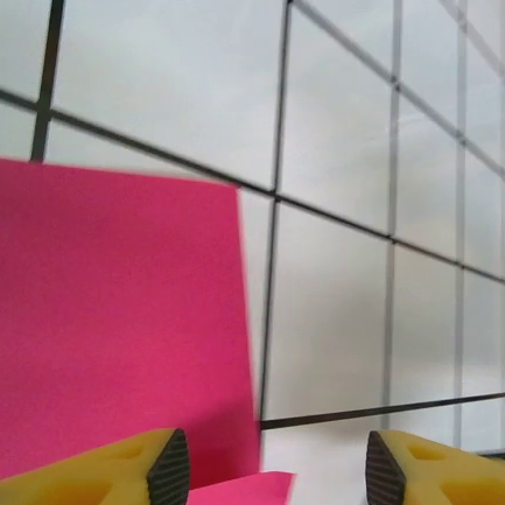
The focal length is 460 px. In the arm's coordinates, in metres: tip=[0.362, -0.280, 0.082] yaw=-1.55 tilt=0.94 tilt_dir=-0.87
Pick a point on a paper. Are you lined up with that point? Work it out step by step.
Paper: pixel (111, 321)
Spot straight below the gripper: (102, 402)
Gap right in the image ~ 0.002 m
Gap up in the image ~ 0.026 m
Image right, in the arm's axes = (cos(yaw), sin(yaw)) = (cos(-1.55), sin(-1.55)) = (0.021, -1.000)
Image up, in the arm's axes = (-sin(yaw), cos(yaw)) = (1.000, 0.021)
Move = gap right * image right + gap up * image up = 0.002 * (0.021, -1.000) + 0.026 * (1.000, 0.021) = (0.026, -0.001) m
New position = tip + move = (0.362, -0.280) + (0.026, -0.001) = (0.388, -0.281) m
Length of the move = sqrt(0.026**2 + (-0.001)**2) = 0.026 m
Lined up (within 0.02 m)? 0.026 >= 0.02, so no
